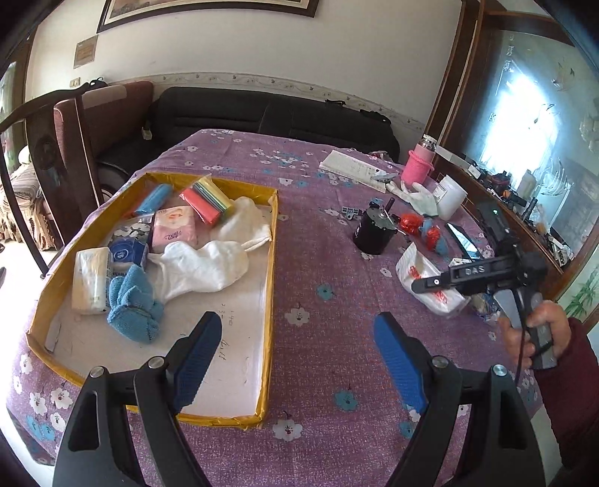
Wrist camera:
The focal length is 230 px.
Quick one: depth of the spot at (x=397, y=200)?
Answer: Roughly 54.8 centimeters
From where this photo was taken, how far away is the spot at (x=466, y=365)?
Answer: Roughly 21.9 centimeters
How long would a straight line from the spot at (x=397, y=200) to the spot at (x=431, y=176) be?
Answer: Roughly 120.7 centimeters
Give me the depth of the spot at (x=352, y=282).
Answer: Roughly 29.3 centimeters
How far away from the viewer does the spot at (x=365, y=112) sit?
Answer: Roughly 151.0 centimeters
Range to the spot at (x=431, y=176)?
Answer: Roughly 142.0 centimeters
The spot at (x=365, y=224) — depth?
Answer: Roughly 33.6 centimeters
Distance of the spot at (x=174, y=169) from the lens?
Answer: Roughly 39.2 centimeters
